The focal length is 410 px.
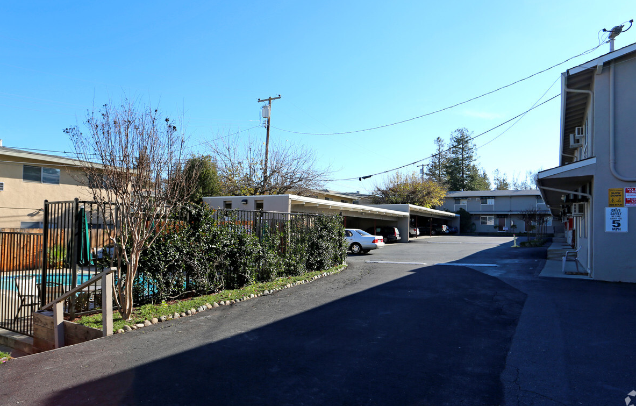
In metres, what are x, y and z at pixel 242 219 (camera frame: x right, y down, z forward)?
(-1.97, 0.42, 10.59)

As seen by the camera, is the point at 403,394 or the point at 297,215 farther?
the point at 297,215

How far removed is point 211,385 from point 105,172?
4392mm

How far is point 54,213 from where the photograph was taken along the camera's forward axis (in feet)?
24.7

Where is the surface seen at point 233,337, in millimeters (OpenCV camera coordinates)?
(-1293, 2059, 6201)

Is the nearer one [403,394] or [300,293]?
[403,394]

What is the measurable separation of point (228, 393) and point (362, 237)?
19.0 m

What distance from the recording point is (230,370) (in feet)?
15.7

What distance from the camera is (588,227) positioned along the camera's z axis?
13.1m

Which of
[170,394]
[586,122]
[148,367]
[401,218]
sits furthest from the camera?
[401,218]

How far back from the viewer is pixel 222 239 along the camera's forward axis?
31.3 ft

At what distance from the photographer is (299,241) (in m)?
13.4

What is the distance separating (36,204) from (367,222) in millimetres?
24373

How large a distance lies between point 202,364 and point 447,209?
53911 mm

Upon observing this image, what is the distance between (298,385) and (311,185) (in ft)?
85.5

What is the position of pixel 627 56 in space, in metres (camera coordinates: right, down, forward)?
(8.79, -4.17, 11.54)

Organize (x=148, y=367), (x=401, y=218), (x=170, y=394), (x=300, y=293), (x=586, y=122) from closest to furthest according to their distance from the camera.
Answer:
(x=170, y=394)
(x=148, y=367)
(x=300, y=293)
(x=586, y=122)
(x=401, y=218)

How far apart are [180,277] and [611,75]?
12.9 metres

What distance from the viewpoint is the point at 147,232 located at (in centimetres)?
708

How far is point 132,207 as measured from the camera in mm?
6937

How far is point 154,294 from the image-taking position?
805cm

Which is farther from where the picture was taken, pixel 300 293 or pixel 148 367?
pixel 300 293

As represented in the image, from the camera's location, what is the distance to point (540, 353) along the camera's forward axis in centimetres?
545
